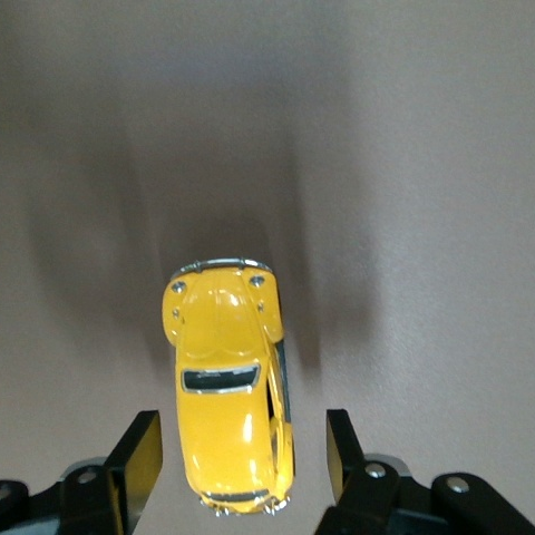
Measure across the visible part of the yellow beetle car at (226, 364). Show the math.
Actual size: about 10.5 cm
Edge pixels: (216, 258), (241, 513)
Size in pixels = sqrt((241 - 216)^2 + (513 - 258)^2) = 256 px
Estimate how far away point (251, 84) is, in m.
0.170
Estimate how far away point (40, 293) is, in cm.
18.9
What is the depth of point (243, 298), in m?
0.163
